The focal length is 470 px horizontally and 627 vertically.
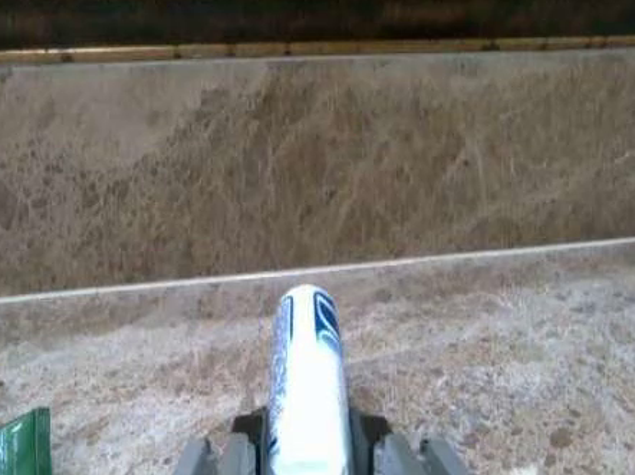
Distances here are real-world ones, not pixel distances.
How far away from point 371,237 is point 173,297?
0.157 m

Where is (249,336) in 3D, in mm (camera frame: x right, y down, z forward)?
(-45, 49, 304)

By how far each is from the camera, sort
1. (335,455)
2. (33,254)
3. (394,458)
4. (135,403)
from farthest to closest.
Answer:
(33,254) > (135,403) > (335,455) > (394,458)

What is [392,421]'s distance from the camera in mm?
250

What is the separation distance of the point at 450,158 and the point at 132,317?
253 millimetres

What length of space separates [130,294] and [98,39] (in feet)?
0.435

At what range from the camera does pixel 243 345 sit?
297mm

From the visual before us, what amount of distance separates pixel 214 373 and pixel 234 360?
15mm

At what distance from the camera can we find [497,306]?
1.120ft

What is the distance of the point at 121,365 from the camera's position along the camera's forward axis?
0.276 m

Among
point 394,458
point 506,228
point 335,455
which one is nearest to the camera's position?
point 394,458

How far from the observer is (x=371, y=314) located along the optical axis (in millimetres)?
329

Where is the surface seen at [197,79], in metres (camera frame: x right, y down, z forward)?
(-0.082, -0.080, 0.320)

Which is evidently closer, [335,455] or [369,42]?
[335,455]

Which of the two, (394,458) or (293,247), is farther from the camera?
(293,247)

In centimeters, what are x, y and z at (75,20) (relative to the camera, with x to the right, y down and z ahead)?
(-15.3, -10.2, 29.2)

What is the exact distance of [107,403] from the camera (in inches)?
9.80

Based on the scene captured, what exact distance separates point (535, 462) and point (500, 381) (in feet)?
0.167

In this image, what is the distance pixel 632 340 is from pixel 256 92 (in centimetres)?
27.9

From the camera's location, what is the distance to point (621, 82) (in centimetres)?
39.2

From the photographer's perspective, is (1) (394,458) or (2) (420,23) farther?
(2) (420,23)

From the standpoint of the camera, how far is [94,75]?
1.000ft

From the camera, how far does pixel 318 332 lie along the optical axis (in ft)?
0.814
